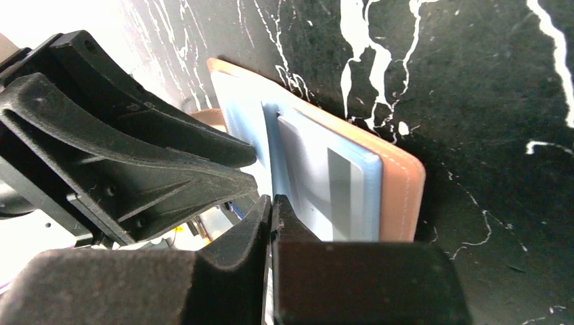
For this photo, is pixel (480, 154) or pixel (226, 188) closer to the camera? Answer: pixel (480, 154)
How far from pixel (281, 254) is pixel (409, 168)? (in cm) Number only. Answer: 7.2
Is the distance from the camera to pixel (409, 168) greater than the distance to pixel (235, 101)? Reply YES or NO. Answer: NO.
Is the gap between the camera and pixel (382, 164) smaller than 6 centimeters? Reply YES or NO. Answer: NO.
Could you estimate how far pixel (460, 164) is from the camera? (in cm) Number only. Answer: 8.5
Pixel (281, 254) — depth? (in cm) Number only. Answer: 3.3
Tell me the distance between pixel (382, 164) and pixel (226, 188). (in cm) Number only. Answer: 10.3
